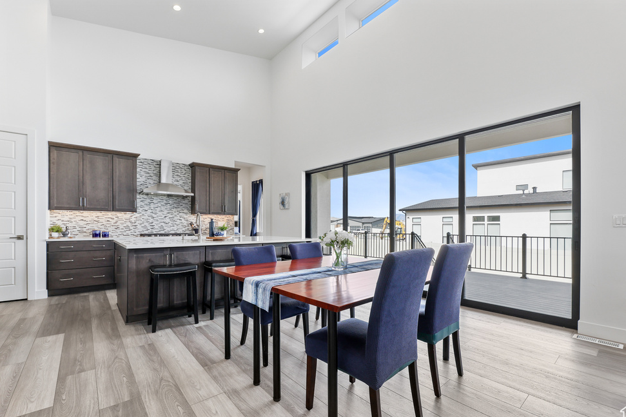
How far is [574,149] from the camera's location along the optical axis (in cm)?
292

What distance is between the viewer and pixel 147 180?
19.7ft

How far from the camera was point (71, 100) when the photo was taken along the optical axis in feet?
17.6

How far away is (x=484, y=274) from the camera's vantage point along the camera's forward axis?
391 centimetres

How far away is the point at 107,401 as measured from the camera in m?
1.82

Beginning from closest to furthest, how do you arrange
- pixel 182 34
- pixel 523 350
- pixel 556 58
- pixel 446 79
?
pixel 523 350
pixel 556 58
pixel 446 79
pixel 182 34

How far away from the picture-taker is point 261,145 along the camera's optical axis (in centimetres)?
747

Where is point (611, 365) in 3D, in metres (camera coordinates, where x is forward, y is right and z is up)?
(2.15, 2.20, -1.16)

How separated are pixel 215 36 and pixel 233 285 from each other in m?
5.40

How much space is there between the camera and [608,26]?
267 cm

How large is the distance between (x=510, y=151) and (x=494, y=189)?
475 mm

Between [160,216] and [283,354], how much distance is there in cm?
479

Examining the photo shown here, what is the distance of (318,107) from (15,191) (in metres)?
5.02

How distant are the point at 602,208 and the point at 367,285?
2.53 m

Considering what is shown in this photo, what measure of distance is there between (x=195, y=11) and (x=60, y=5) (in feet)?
7.07

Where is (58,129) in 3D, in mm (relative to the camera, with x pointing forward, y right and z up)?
(5233, -4385, 1355)

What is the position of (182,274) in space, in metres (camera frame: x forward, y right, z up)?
(3.43, -1.49, -0.75)

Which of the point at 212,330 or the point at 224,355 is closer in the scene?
the point at 224,355

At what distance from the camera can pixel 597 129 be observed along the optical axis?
2.73 meters

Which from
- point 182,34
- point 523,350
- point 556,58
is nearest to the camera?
point 523,350

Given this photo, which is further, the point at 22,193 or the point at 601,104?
the point at 22,193

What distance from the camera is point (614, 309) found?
260 cm

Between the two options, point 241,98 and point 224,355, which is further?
point 241,98
